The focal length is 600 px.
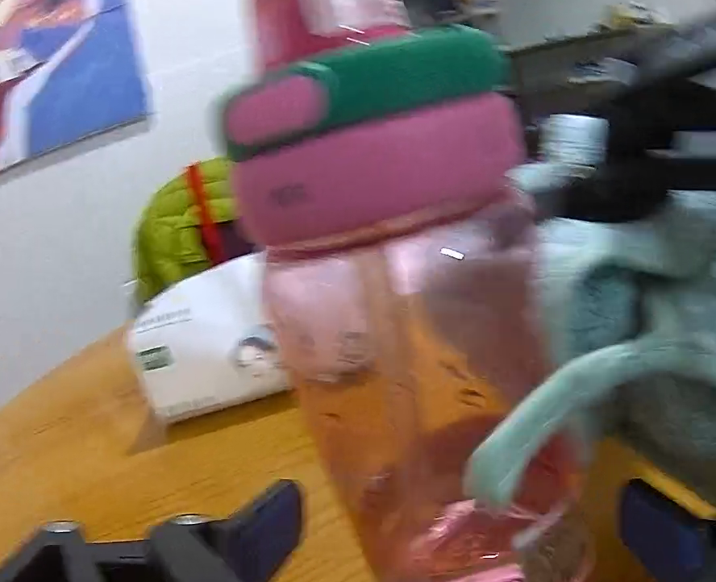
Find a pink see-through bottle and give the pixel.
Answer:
(452,391)

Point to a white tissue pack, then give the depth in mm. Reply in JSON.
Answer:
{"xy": [202, 351], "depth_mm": 444}

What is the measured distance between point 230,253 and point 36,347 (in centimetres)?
74.0

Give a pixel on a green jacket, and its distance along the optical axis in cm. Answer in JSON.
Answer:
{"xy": [178, 230], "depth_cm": 177.0}

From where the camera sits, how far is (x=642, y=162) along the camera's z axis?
0.133 m

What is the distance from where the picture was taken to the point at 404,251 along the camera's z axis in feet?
0.441

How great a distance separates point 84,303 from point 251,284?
162.1cm

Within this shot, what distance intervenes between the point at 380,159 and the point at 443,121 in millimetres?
17

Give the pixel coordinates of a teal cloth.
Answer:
(702, 359)

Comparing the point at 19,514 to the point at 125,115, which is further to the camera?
the point at 125,115

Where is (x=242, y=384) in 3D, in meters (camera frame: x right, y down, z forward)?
(-0.088, 0.069, 0.443)

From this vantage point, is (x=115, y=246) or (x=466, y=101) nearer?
(x=466, y=101)

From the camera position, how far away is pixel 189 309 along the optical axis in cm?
45.9

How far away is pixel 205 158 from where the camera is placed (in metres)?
1.980

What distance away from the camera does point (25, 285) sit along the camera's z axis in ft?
5.733

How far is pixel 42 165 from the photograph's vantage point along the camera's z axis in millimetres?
1723

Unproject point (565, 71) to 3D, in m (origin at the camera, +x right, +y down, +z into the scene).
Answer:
(1.372, -1.554, 3.786)

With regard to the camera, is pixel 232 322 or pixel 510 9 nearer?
pixel 232 322

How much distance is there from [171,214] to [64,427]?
1.344m

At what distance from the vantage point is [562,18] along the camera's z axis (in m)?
3.685

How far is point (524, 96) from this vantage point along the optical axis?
4174mm

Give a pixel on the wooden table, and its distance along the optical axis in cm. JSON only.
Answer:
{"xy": [57, 447], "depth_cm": 48.0}
